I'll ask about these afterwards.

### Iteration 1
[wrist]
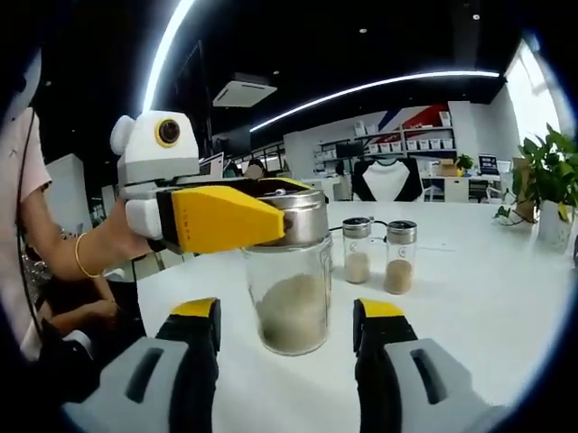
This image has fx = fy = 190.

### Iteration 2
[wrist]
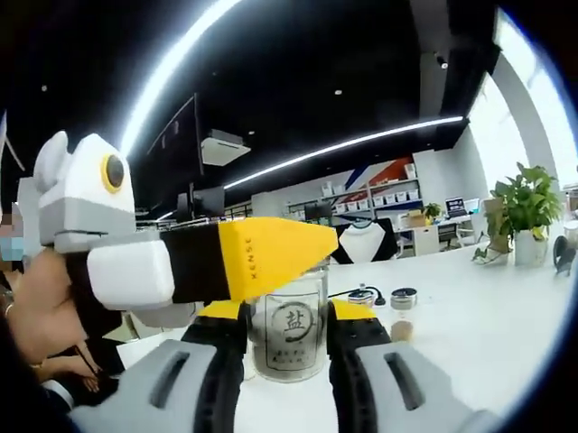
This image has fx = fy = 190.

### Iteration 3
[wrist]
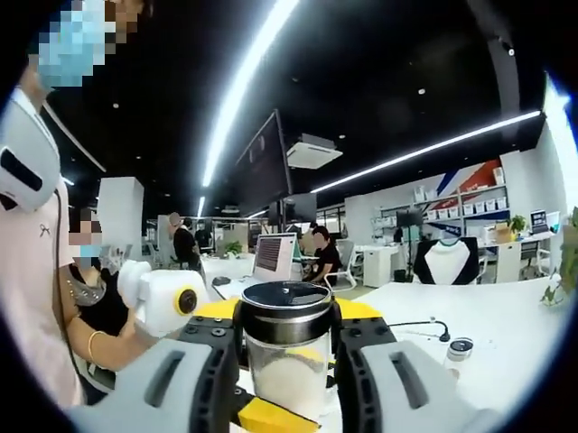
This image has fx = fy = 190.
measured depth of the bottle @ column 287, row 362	0.08 m
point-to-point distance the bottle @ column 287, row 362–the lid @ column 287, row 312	0.03 m
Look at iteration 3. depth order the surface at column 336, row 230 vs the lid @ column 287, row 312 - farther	the surface at column 336, row 230
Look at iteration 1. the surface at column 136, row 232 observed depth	0.08 m
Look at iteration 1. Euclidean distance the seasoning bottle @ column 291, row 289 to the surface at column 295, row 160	5.93 m
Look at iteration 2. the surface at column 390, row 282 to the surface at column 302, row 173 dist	5.33 m
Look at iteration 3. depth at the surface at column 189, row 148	3.10 m
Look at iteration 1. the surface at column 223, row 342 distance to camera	0.23 m
